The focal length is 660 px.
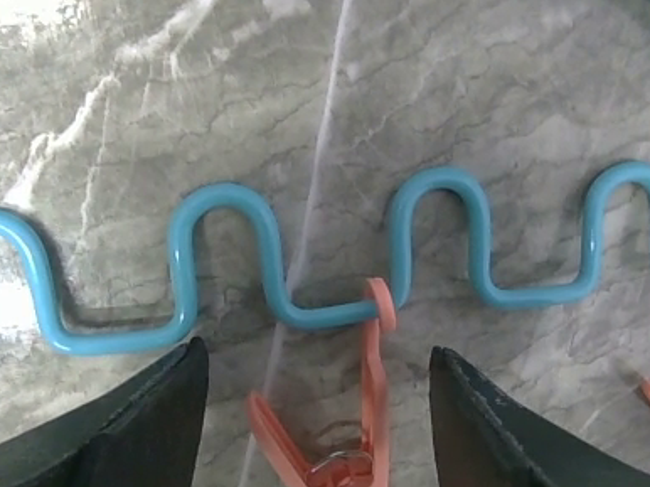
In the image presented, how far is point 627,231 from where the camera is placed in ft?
0.54

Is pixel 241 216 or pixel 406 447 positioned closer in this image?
pixel 241 216

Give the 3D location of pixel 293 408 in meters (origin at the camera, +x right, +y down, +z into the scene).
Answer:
(-0.008, 0.041, 0.162)

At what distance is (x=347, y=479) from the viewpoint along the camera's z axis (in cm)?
16.0

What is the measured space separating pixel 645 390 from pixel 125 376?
0.452ft

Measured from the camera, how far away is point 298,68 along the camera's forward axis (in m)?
0.14

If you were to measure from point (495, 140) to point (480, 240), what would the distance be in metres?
0.02

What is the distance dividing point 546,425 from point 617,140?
0.09 meters

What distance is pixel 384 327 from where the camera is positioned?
0.489 ft

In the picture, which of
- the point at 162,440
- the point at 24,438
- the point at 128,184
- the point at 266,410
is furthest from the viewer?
the point at 266,410

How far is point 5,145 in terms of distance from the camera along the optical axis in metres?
0.13

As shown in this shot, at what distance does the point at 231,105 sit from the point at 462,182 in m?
0.05

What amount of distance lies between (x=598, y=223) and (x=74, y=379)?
0.419 ft

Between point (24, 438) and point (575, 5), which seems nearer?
point (24, 438)

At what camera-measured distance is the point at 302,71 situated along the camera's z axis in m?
0.14

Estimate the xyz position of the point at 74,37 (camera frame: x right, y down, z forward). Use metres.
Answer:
(-0.047, -0.039, 0.128)

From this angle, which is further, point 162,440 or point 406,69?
point 406,69

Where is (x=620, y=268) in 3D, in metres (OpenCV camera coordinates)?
(0.076, 0.007, 0.166)

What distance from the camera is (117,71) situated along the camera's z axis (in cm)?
13.1

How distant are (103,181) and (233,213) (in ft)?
0.09

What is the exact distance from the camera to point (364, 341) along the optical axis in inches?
6.16

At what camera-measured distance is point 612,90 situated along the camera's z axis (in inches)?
5.94

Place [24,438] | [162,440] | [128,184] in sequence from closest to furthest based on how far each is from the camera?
[24,438] → [162,440] → [128,184]
